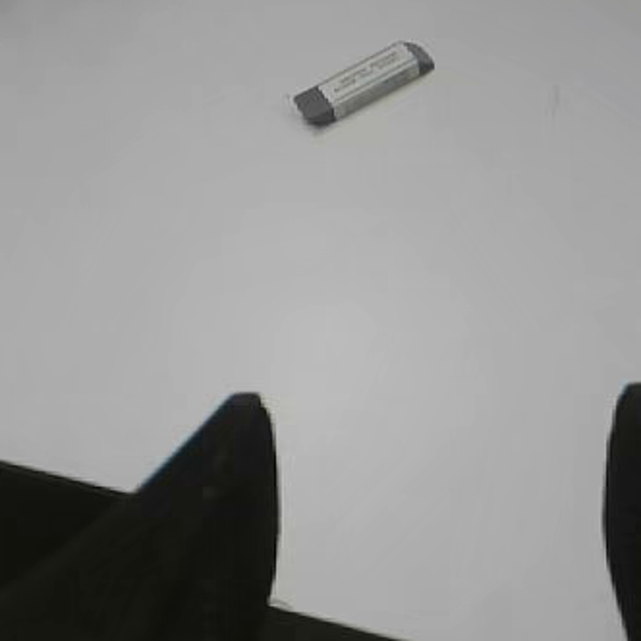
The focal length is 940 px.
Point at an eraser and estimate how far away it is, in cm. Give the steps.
Location: (387, 70)
Edges: (303, 114), (425, 51)
Size in pixels = √((425 − 303)² + (114 − 51)²) = 137 px
Real size ≈ 6.1 cm
Depth = focal length × real size / size in pixels = 940 × 6.1 / 137 = 41.9 cm
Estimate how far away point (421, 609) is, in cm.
31.7
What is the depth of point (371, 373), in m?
0.36
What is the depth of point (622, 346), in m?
0.36
